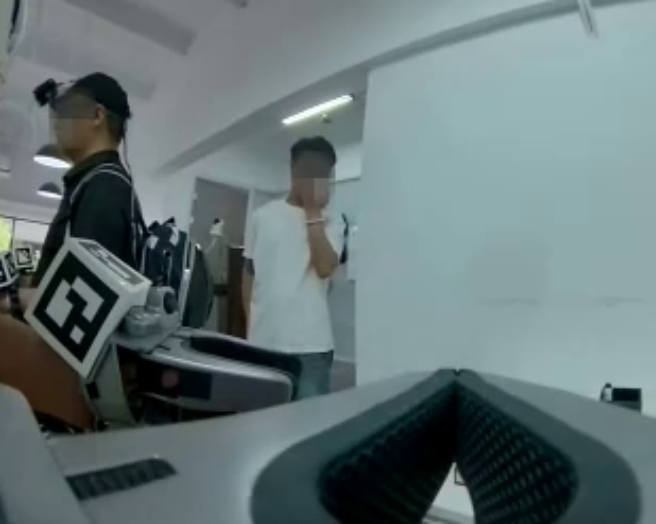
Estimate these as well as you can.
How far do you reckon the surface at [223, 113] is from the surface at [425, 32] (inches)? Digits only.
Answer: 66.2
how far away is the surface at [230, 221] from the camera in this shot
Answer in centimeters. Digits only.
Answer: 432.2
